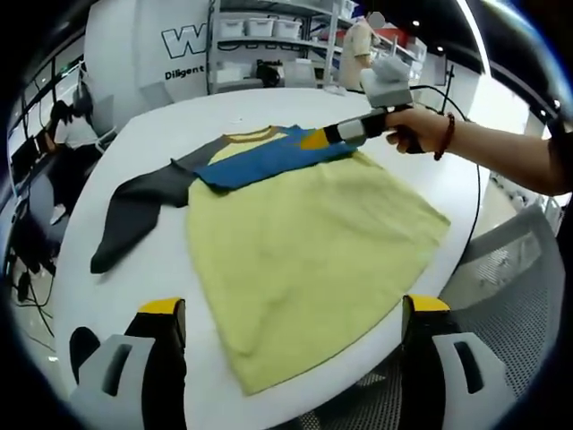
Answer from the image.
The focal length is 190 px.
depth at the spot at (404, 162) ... 40 centimetres
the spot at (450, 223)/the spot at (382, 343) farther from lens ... The spot at (450, 223)
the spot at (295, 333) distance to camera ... 14 centimetres
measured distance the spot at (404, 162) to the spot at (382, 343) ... 41 centimetres
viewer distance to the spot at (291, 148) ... 36 centimetres
